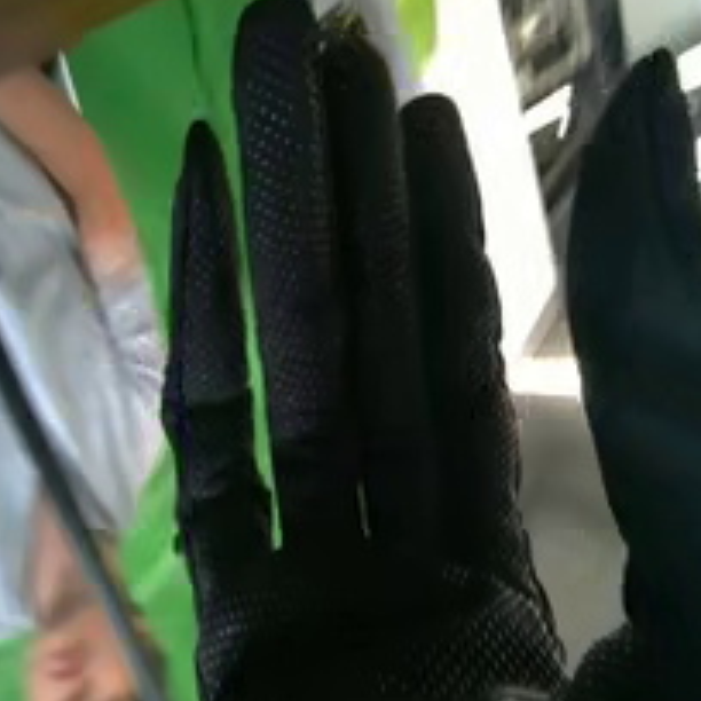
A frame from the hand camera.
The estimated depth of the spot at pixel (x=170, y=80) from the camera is 45.5 inches.
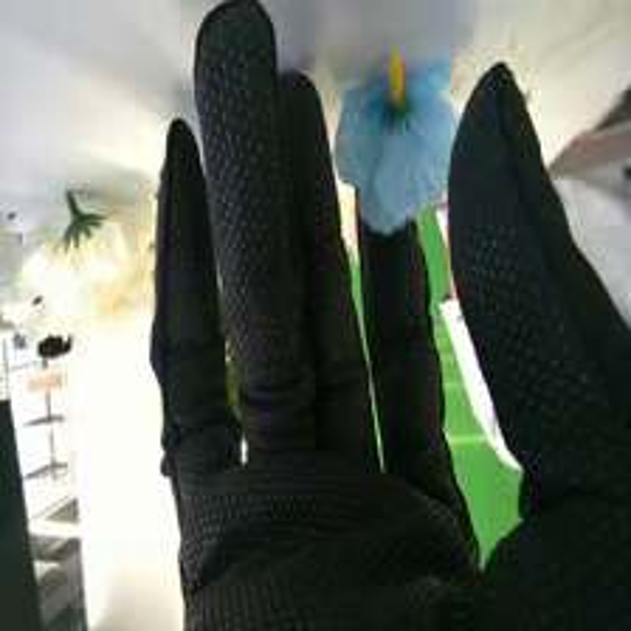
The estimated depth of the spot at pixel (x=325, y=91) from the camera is 5.0 inches.
